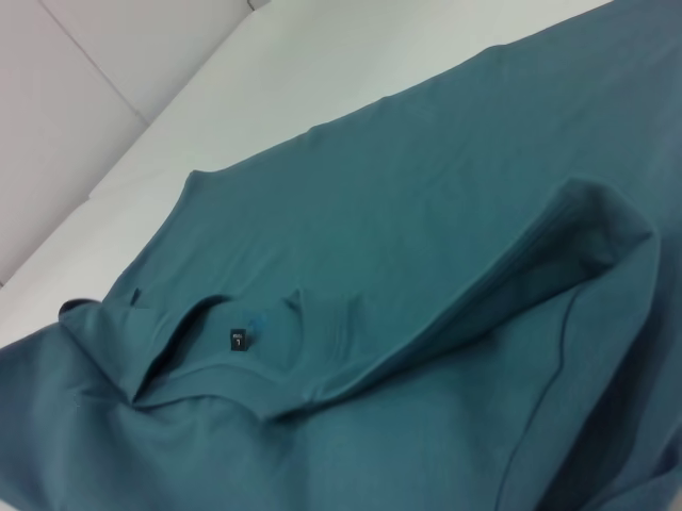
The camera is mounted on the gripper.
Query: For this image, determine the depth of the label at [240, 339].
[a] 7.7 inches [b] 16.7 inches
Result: b
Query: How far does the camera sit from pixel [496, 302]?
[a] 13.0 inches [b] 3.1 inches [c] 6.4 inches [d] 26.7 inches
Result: a
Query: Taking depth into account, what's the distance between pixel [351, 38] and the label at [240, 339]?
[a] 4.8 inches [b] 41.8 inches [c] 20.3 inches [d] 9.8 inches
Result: c
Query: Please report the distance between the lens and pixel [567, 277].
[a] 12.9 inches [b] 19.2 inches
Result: a
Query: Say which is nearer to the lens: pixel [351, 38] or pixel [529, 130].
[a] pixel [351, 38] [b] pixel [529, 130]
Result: b
